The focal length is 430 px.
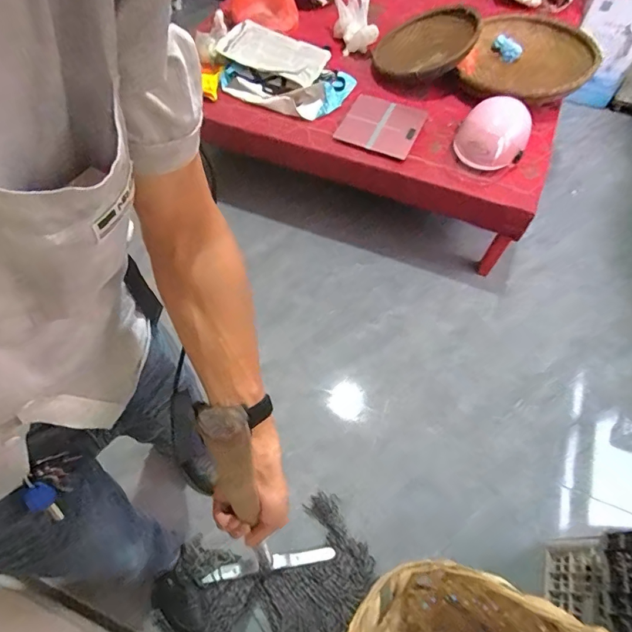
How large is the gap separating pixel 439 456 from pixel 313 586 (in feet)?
1.75

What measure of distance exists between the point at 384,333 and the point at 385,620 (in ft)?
3.35

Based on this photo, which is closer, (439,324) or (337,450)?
(337,450)

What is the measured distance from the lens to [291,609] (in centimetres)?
114.1

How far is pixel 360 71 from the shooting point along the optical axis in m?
1.77

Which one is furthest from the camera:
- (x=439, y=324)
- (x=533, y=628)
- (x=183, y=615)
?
(x=439, y=324)

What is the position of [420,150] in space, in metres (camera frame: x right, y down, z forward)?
(0.368, -0.582, 1.541)

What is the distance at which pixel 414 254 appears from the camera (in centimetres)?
176.0

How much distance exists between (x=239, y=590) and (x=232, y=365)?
101.3cm

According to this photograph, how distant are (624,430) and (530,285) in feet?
2.74

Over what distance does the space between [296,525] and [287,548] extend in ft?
0.22

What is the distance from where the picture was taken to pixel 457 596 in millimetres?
744

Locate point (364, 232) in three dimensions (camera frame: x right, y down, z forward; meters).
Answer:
(0.199, -0.341, 1.782)

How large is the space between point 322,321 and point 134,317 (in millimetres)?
1150

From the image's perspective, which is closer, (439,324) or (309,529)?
(309,529)

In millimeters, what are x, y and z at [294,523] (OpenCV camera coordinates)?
(-63, 605, 1231)

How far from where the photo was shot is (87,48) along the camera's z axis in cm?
21.1

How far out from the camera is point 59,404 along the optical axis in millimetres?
398

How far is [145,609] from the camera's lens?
117.5cm

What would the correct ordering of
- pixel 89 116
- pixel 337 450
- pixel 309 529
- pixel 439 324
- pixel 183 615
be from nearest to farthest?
1. pixel 89 116
2. pixel 183 615
3. pixel 309 529
4. pixel 337 450
5. pixel 439 324

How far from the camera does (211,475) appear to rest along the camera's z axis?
1238mm

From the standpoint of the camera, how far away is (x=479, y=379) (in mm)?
1521

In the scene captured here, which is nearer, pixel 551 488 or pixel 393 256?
pixel 551 488
